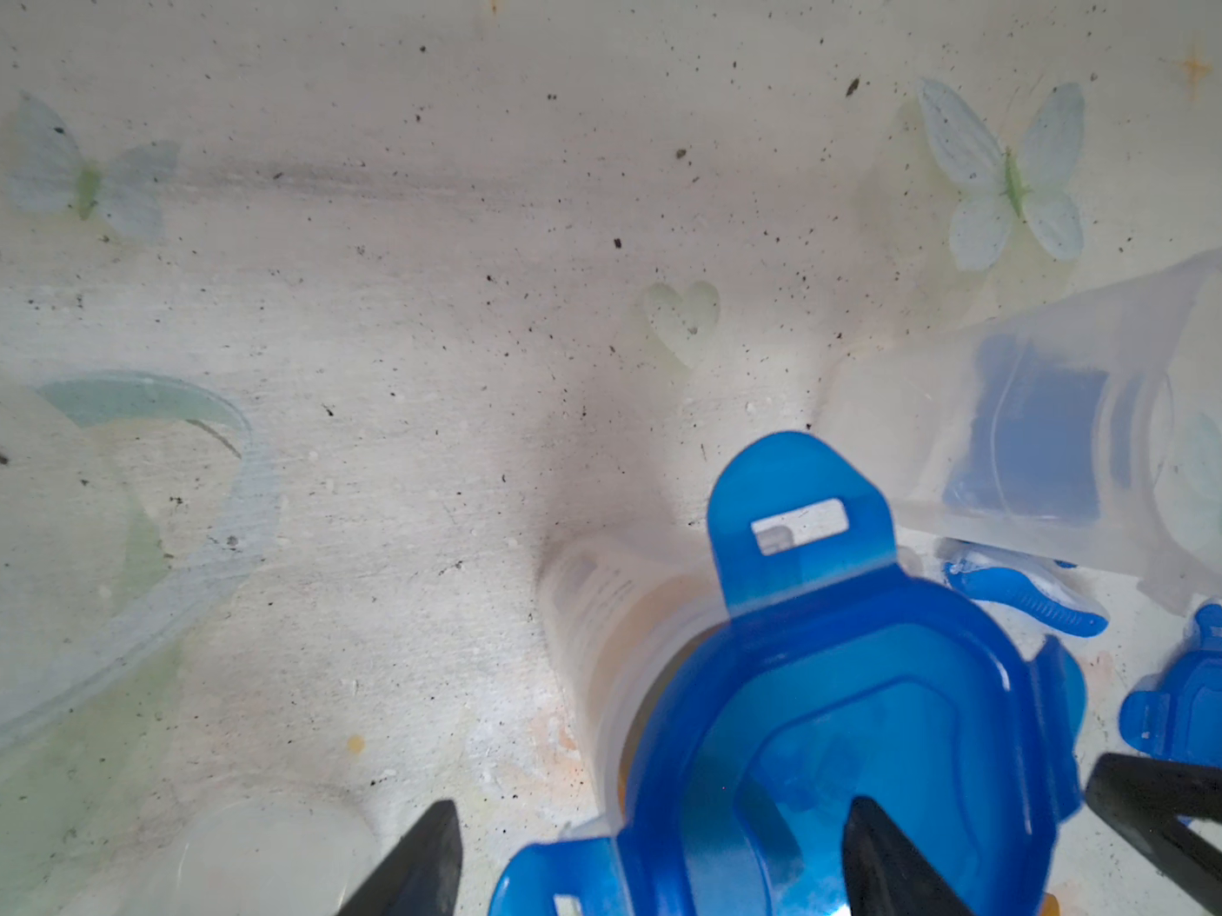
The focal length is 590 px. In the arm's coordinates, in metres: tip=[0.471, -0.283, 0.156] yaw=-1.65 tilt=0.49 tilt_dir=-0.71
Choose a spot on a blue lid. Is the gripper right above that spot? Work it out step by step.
Blue lid: pixel (860, 686)
Where the gripper would land: (659, 836)
Offset right in the picture ≈ 0.036 m
Offset up in the picture ≈ 0.020 m
Picture right, in the arm's axes = (cos(yaw), sin(yaw)) = (cos(-1.65), sin(-1.65)) = (-0.079, -0.997)
Picture up, in the arm's axes = (-sin(yaw), cos(yaw)) = (0.997, -0.079)
Move = offset right * picture right + offset up * picture up = 0.036 * (-0.079, -0.997) + 0.020 * (0.997, -0.079) = (0.017, -0.037) m
Target = tip + move = (0.471, -0.283) + (0.017, -0.037) = (0.488, -0.320) m
Length of the move = sqrt(0.017^2 + (-0.037)^2) = 0.041 m
Lined up (within 0.02 m)? 0.041 >= 0.02, so no
